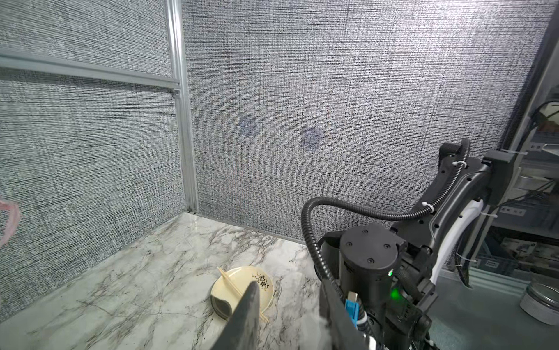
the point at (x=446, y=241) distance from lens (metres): 0.312
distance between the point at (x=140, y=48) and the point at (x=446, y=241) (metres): 0.873
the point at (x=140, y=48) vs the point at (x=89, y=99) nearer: point at (x=89, y=99)
